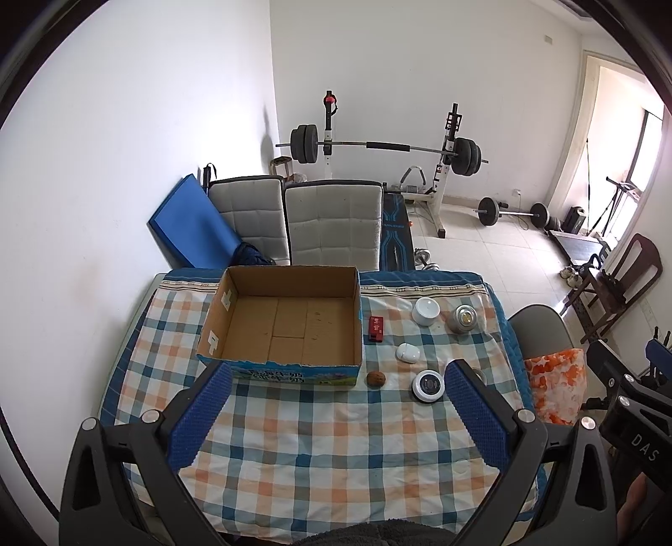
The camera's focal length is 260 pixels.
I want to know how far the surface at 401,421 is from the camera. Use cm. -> 47 cm
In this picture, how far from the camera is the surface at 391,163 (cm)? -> 212 cm
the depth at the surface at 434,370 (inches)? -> 22 in
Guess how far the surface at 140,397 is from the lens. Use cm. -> 46 cm
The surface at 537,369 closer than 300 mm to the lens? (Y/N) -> N
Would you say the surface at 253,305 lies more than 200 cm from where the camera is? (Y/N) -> N
